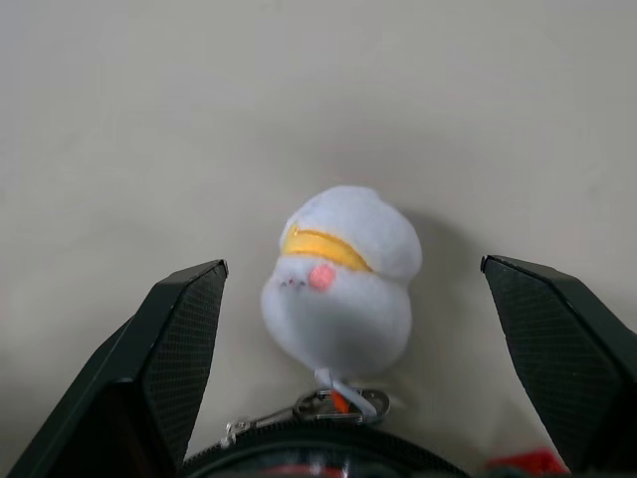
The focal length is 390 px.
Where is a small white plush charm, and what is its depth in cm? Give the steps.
Pixel: (334, 299)
Edges: (294, 358), (397, 212)
Span in the image = sqrt((397 - 294)**2 + (358 - 212)**2) = 179 px
Actual span ~ 5.9 cm
Distance from the camera = focal length * actual span / span in the image = 390 * 5.9 / 179 = 12.9 cm
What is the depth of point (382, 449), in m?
0.120
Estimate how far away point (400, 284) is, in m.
0.128
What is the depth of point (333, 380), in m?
0.133
